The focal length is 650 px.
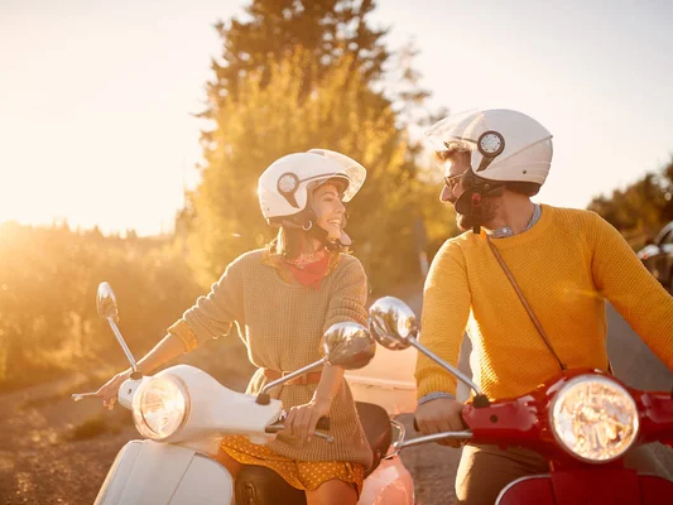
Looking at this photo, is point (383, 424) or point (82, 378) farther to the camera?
point (82, 378)

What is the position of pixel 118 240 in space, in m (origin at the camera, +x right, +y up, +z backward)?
(-4.37, 0.24, -13.05)

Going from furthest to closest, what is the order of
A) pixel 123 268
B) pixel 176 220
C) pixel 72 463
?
1. pixel 176 220
2. pixel 123 268
3. pixel 72 463

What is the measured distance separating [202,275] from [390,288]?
33.2ft

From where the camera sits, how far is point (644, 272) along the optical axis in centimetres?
241

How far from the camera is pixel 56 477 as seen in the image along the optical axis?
4953mm

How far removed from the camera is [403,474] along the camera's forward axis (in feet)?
9.84

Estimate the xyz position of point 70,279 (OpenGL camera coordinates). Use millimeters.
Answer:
(-4027, -410, -9872)

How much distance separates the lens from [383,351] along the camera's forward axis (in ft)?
10.8

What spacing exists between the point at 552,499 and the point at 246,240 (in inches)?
385

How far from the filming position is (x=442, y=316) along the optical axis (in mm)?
2439

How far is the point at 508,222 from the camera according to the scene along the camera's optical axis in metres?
2.57

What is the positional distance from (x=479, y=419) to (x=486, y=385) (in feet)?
2.56

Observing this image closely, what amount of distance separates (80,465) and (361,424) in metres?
3.35

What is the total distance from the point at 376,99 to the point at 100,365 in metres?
18.1

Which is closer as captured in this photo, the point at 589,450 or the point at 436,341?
the point at 589,450

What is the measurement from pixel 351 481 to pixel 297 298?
83cm

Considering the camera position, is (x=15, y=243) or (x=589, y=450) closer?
(x=589, y=450)

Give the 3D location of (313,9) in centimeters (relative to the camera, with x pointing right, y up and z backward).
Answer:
(-90, 967, -2586)

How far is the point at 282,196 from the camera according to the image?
3015 mm

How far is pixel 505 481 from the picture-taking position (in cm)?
217

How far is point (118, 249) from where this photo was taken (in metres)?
11.4

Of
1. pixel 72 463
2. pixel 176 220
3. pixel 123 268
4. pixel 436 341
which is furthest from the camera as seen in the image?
pixel 176 220
